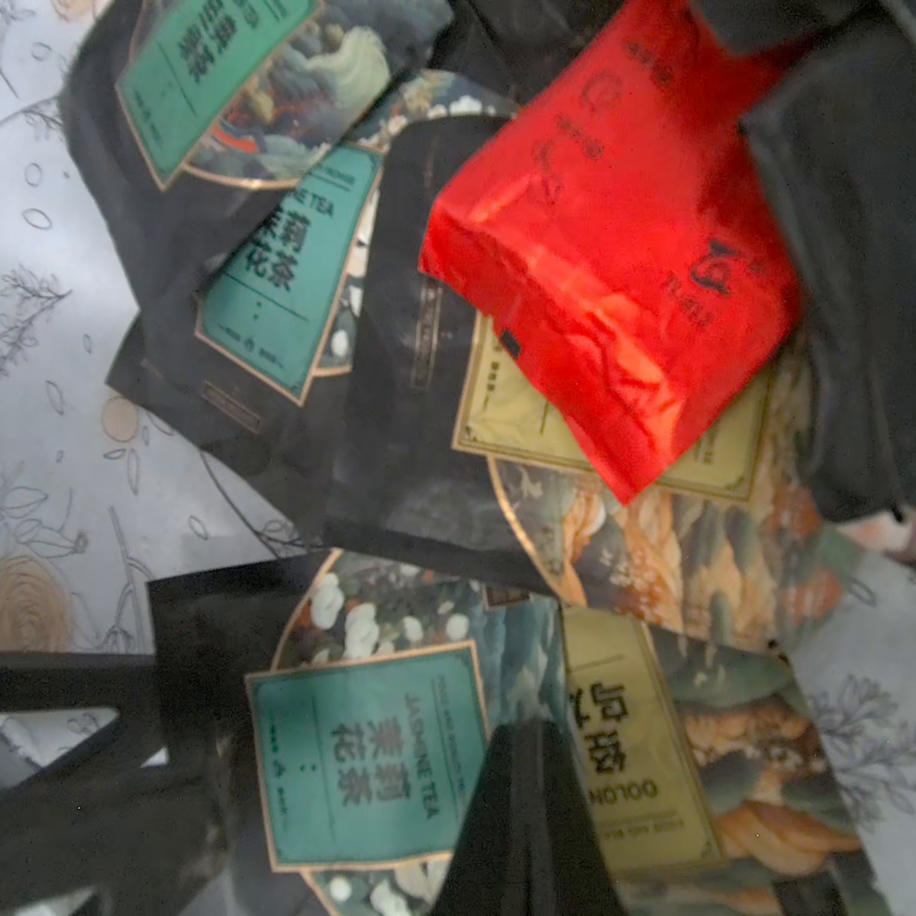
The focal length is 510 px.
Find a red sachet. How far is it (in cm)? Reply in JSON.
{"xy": [604, 237], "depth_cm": 7.3}
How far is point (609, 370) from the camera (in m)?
0.076
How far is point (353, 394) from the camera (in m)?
0.100
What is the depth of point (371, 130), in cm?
10.3
